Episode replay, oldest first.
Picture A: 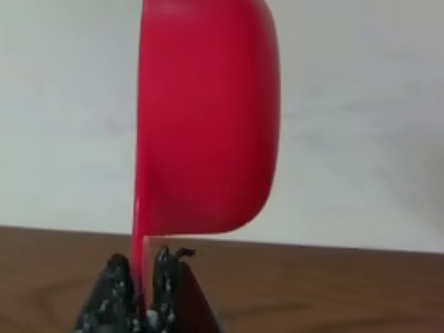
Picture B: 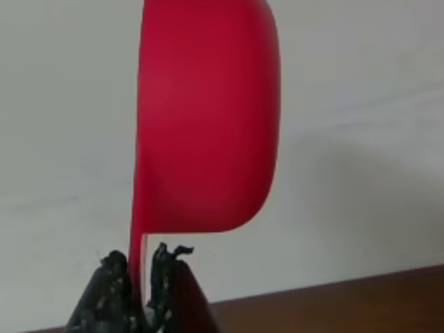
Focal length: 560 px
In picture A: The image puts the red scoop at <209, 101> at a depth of 93 millimetres.
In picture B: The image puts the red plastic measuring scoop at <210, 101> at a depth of 93 millimetres.
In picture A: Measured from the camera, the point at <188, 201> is 97 millimetres away.
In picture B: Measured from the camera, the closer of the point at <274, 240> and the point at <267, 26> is the point at <267, 26>.
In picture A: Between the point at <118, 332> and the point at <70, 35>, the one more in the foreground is the point at <118, 332>.
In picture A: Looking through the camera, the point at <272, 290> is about 512 millimetres away.
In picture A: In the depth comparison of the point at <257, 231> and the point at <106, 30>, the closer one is the point at <106, 30>.
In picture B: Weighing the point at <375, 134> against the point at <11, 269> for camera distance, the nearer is the point at <375, 134>.
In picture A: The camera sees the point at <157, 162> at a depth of 94 millimetres.
